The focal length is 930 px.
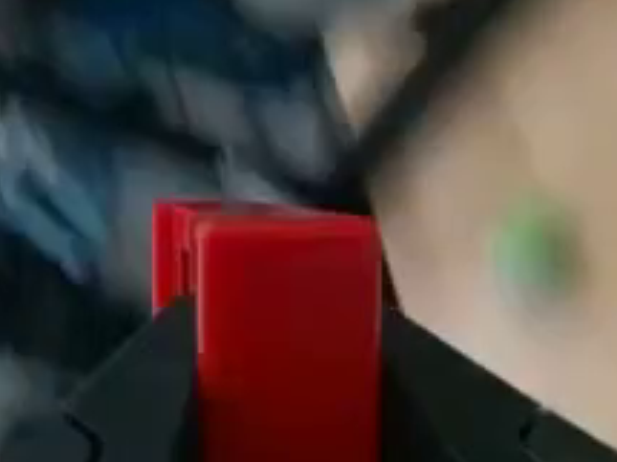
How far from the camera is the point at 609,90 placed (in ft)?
1.660

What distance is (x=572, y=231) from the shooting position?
50.3cm

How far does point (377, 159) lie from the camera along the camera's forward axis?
2.234 ft

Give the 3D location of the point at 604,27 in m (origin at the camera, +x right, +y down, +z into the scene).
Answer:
(0.157, -0.111, 0.520)

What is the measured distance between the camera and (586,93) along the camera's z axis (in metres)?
0.520

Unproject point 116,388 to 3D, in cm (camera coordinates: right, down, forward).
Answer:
(-1.6, 1.3, 7.9)

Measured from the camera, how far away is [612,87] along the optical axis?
50.5cm

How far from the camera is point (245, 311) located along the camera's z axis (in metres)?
0.082

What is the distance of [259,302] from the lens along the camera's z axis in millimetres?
82

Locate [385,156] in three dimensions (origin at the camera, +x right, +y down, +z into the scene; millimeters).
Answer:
(53, -54, 677)

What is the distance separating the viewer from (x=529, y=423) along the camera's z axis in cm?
7.6

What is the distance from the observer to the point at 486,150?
0.581 m
